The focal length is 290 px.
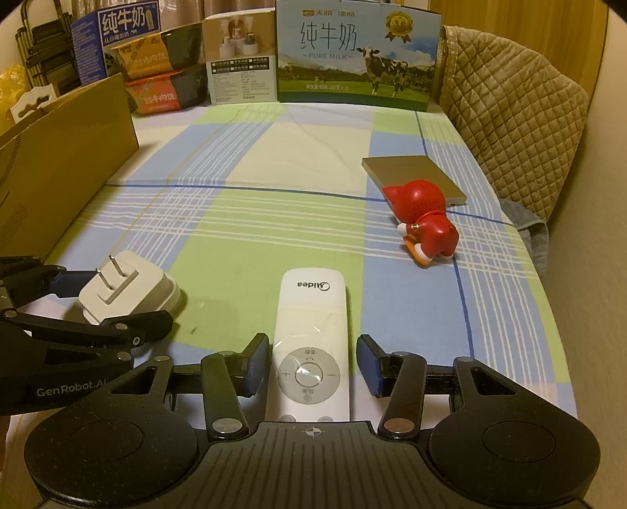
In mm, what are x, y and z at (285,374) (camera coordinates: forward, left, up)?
(129, 13, -48)

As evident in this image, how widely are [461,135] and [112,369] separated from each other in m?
0.676

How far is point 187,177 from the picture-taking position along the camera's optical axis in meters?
0.299

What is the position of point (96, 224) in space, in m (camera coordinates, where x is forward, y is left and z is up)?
(0.252, 0.233, 0.051)

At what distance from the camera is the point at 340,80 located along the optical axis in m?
0.425

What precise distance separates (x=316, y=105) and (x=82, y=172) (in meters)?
0.381

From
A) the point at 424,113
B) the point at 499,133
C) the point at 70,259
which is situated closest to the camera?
the point at 70,259

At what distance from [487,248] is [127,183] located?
0.403 meters

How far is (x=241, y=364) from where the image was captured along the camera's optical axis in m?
0.097

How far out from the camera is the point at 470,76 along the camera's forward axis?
1.460 feet

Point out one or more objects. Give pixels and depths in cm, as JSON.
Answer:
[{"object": "remote", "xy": [311, 340], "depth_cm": 14.0}, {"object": "red toy", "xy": [426, 223], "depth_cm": 20.4}, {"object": "flat tan box", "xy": [412, 172], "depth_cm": 28.8}]

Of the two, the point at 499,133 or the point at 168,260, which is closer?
the point at 168,260

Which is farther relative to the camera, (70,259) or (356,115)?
(356,115)

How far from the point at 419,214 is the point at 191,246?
185mm

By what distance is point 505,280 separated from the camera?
20.5 cm

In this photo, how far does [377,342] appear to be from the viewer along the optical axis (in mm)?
173

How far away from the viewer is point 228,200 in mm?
269

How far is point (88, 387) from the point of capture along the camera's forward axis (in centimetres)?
8.2
